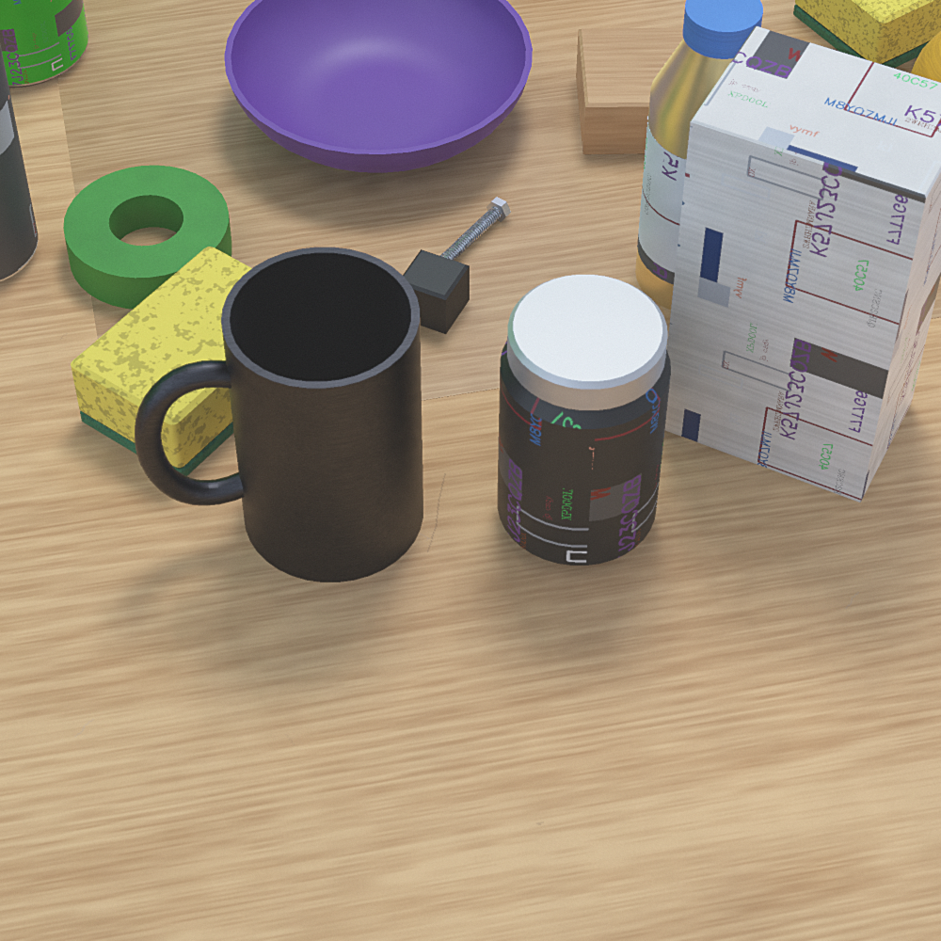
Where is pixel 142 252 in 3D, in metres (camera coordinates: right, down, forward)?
(-0.139, -0.092, 0.933)

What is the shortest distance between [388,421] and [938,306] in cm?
28.1

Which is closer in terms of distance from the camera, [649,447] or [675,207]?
[649,447]

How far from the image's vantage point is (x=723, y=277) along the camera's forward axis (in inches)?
32.17

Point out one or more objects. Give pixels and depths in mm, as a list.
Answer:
- mug (305, 438): 780 mm
- bolt (478, 228): 961 mm

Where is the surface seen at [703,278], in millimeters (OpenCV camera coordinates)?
(87, -72, 822)

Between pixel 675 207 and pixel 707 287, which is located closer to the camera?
pixel 707 287

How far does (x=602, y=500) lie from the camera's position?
812 mm

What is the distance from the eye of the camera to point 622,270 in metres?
0.95

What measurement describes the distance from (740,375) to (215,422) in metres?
0.21

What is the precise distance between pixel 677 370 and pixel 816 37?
0.893 feet

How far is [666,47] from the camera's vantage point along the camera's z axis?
1.01m

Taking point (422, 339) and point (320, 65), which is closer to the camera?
point (422, 339)

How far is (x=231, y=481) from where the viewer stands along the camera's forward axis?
83.5 centimetres

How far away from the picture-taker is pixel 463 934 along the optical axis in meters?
0.74

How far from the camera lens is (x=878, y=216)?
762mm

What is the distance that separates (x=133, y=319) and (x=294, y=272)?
10.5 cm

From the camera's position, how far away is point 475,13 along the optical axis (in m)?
1.03
